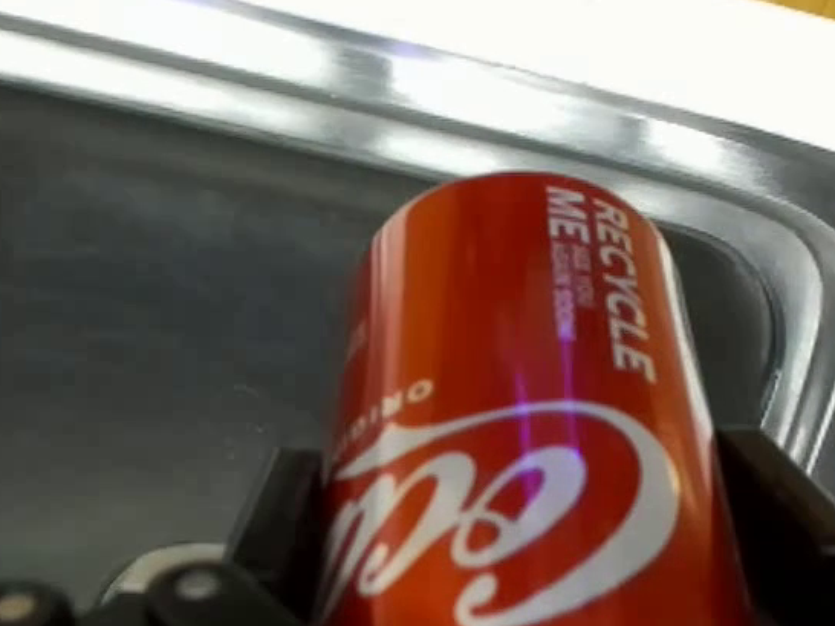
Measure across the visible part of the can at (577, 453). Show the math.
Actual span ≈ 5.1 cm
Opposite edges: (331, 453), (714, 453)
Span in pixels = 714 - 331 = 383 px
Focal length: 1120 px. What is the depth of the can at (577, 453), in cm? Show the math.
Depth = focal length × actual span / span in pixels = 1120 × 5.1 / 383 = 14.9 cm
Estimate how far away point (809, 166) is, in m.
0.389
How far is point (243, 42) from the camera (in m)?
0.362
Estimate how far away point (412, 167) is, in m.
0.386
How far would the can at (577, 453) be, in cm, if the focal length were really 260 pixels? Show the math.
Depth = focal length × actual span / span in pixels = 260 × 5.1 / 383 = 3.5 cm
